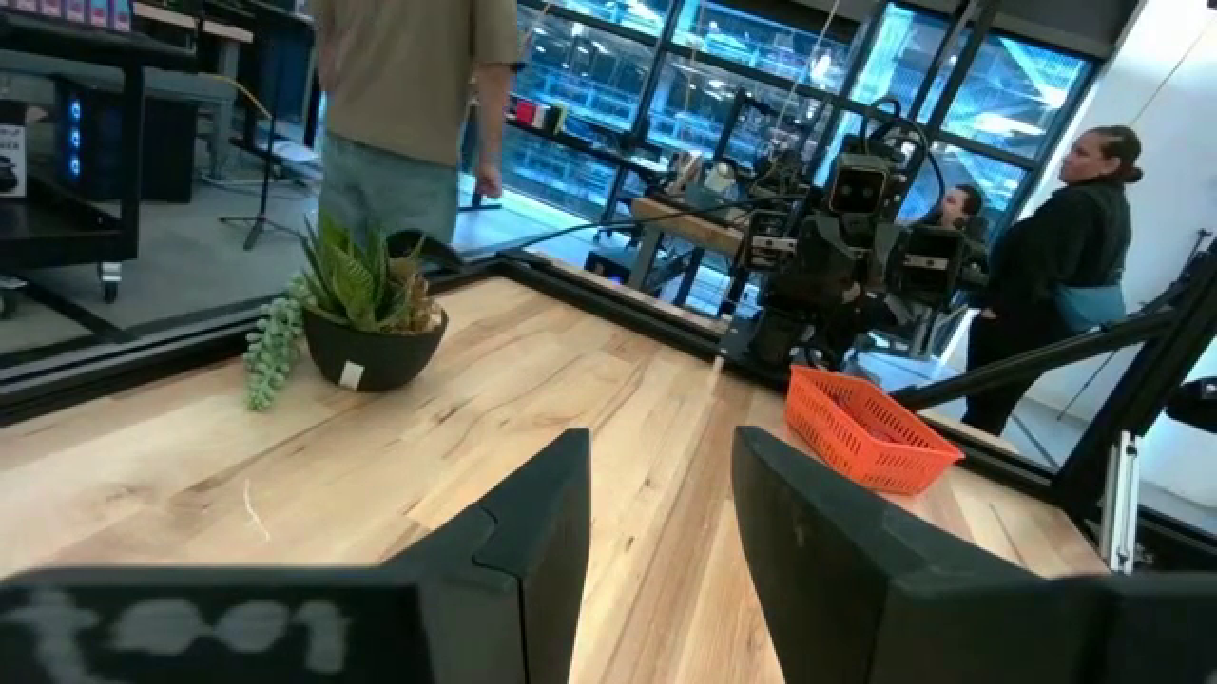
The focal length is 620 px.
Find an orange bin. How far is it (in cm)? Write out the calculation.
Position in the image: (871, 439)
Endpoints: (791, 379), (929, 483)
Span in the image = √((929 − 791)² + (483 − 379)²) = 173 px
Real span ≈ 15.9 cm
Depth = focal length × real span ÷ span in the image = 620 × 15.9 ÷ 173 = 57.0 cm
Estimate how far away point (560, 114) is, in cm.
385.2
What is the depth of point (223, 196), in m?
3.340
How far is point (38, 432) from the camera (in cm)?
31.4
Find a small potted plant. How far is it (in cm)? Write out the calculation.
Position in the image: (362, 306)
Endpoints: (325, 217), (352, 387)
Span in the image = √((352 − 325)² + (387 − 217)²) = 172 px
Real span ≈ 12.0 cm
Depth = focal length × real span ÷ span in the image = 620 × 12.0 ÷ 172 = 43.3 cm
